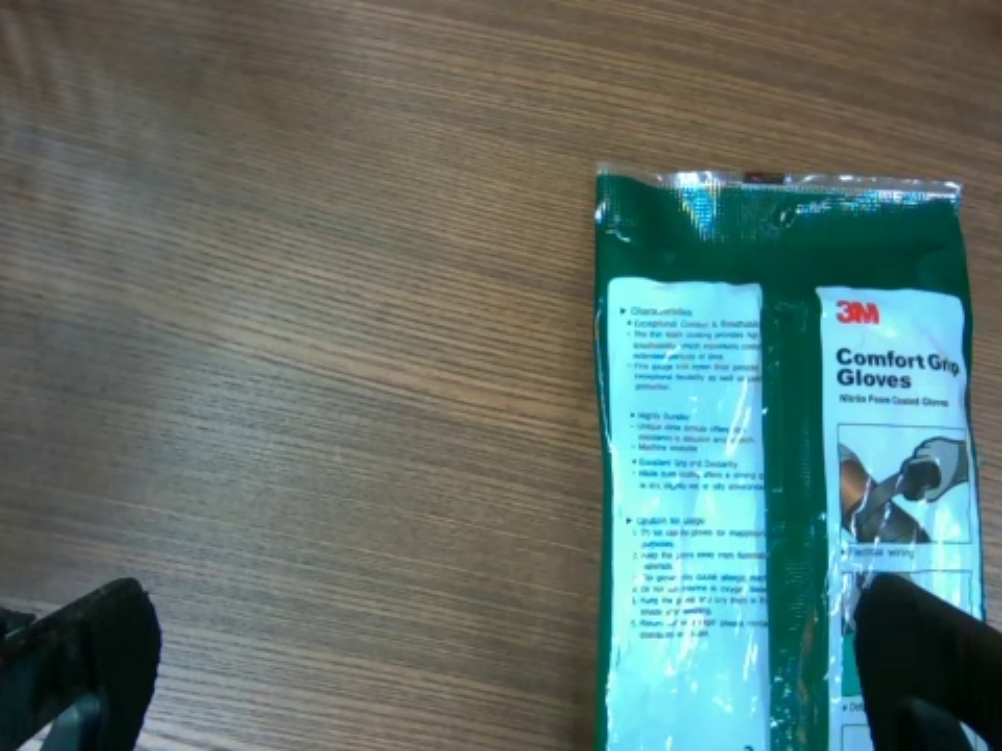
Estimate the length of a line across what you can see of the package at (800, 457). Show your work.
Actual span ~ 12.7 cm
Opposite edges: (604, 459), (974, 457)
Apparent span = sqrt((974 - 604)**2 + (459 - 457)**2) = 370 px
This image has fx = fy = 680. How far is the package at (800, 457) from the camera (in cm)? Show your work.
Depth = focal length * actual span / apparent span = 680 * 12.7 / 370 = 23.3 cm
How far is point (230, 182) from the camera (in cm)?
23.9
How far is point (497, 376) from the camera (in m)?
0.24
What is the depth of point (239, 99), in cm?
24.3
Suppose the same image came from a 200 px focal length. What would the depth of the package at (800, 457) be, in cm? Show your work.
Depth = focal length * actual span / apparent span = 200 * 12.7 / 370 = 6.9 cm
